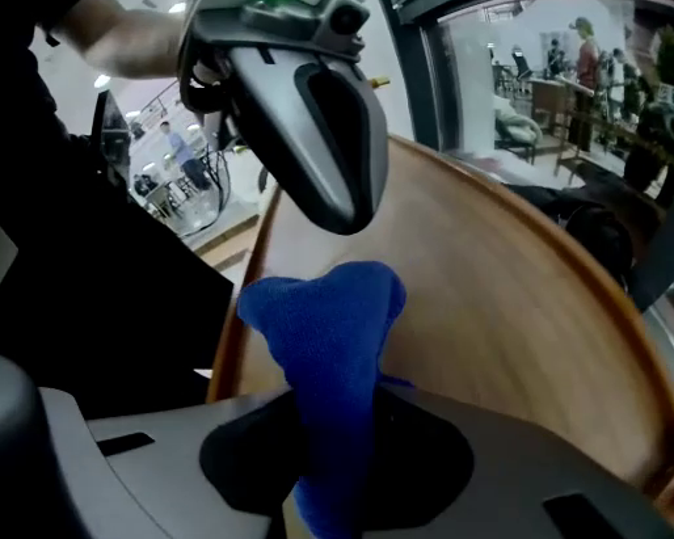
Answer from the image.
Prompt: Quick one: depth of the blue cloth near <327, 339> in m?
Response: 0.09

Prompt: which is deeper the surface at <395, 160> or the surface at <346, 370>
Response: surface at <395, 160>

Prompt: Find the real distance, not the image one, between the blue cloth near <327, 339> and the surface at <439, 158>. Measure in m.
Response: 0.28

Prompt: So how far away from us is the surface at <367, 133> in this picture in m?
Response: 0.10

Prompt: Estimate the distance from the camera to the surface at <523, 249>. Measure in m.
Response: 0.12

Prompt: What's the camera depth reading for the surface at <439, 158> in m?
Response: 0.24

Prompt: quick check: the surface at <274, 315> or the surface at <441, 218> closer to cam?
Response: surface at <274, 315>

